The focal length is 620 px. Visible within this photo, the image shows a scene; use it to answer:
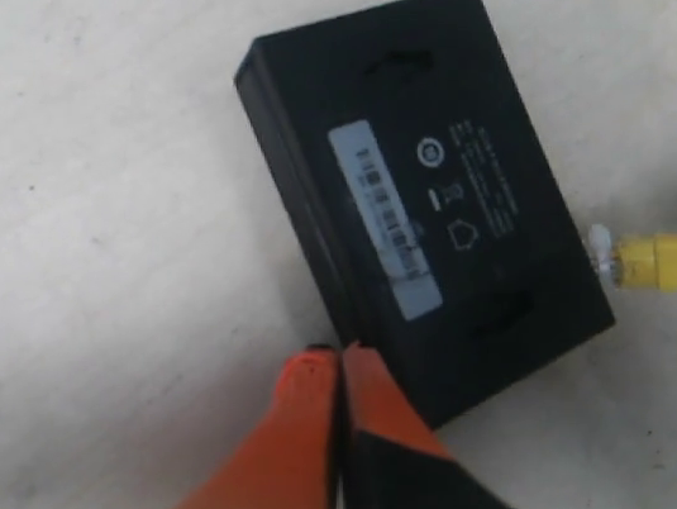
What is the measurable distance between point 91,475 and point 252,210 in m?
0.060

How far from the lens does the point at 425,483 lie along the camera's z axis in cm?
7.4

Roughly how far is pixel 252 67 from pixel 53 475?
85 millimetres

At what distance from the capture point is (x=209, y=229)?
13.3 cm

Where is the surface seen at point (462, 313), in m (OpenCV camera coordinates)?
(0.024, 0.011, 0.123)

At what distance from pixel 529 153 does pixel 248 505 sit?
0.094 metres

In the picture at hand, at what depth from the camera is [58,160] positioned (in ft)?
0.406

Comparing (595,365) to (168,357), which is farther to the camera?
(595,365)

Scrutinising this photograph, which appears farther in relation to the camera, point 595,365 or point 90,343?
point 595,365

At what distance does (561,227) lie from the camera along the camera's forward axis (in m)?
0.133

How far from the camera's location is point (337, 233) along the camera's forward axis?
0.116 meters

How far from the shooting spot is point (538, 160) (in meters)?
0.132

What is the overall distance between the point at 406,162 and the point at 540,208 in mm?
32

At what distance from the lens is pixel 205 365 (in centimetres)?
13.0

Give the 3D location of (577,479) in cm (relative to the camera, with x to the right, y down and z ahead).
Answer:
(5.9, 5.5, 15.8)

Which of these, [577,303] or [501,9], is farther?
[501,9]

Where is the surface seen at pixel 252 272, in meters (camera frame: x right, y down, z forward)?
(-0.019, 0.004, 0.135)

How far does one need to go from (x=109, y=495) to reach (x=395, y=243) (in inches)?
2.86

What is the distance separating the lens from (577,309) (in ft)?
0.435

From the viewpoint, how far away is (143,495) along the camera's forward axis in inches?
4.89

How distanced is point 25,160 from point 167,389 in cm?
5.3
